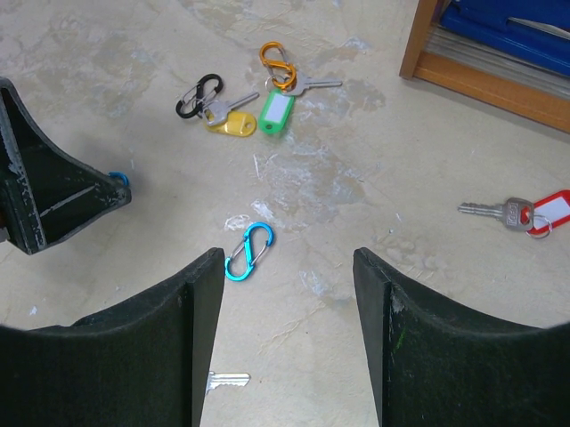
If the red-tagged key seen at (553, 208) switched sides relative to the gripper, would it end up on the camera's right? No.
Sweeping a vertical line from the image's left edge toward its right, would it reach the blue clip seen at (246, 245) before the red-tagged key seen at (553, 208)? Yes.
